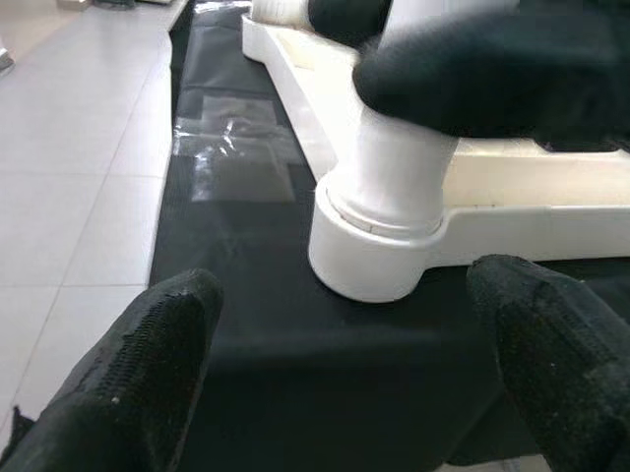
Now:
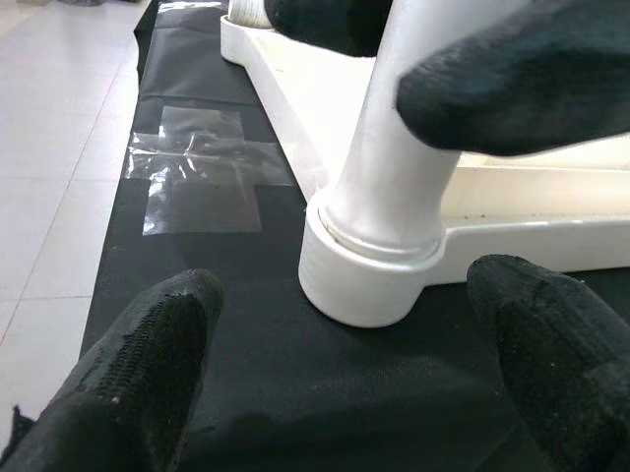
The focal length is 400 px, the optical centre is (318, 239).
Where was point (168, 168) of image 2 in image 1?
[211, 148]
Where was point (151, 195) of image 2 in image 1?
[197, 169]
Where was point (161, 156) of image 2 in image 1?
[204, 138]
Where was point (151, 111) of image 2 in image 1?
[192, 100]
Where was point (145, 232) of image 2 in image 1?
[194, 199]
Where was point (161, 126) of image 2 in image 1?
[203, 112]
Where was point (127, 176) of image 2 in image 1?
[176, 154]
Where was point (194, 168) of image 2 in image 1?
[233, 148]
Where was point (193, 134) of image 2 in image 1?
[231, 119]
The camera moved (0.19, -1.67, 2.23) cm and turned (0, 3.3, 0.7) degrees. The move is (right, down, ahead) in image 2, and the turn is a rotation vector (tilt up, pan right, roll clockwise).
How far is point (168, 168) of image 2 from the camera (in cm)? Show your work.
Match in image 1: (211, 148)
Lens distortion: small
Without the rotation = (211, 148) rotated by (0, -3.3, -0.7) degrees = (185, 148)
Disparity in y = 148 − 168 = -20 px
Pixels from centre = 148 − 239 = -91 px
Depth = (focal length × move down − pixels from centre × move ahead) ÷ disparity = (400 × (-1.67) − (-91) × 2.23) ÷ (-20) = (-668 − (-202.93)) ÷ (-20) = -465.07 ÷ (-20) = 23.3 cm
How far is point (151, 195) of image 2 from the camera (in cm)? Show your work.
Match in image 1: (197, 169)
Lens distortion: small
Without the rotation = (197, 169) rotated by (0, -3.3, -0.7) degrees = (171, 169)
Disparity in y = 169 − 195 = -26 px
Pixels from centre = 169 − 239 = -70 px
Depth = (focal length × move down − pixels from centre × move ahead) ÷ disparity = (400 × (-1.67) − (-70) × 2.23) ÷ (-26) = (-668 − (-156.1)) ÷ (-26) = -511.9 ÷ (-26) = 19.7 cm
